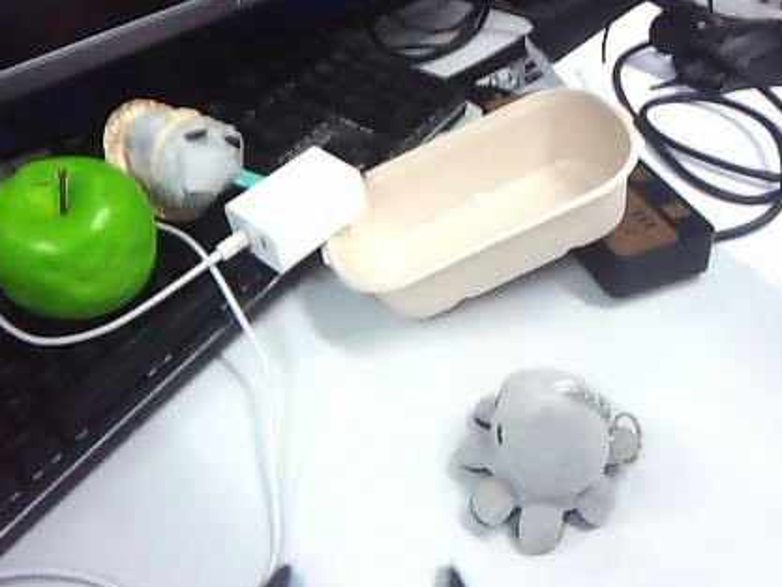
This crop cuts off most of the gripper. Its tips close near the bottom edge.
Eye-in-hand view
Question: distance from fingertips to the octopus at (546, 452) (cm)? Roughly is fine.
Answer: 30

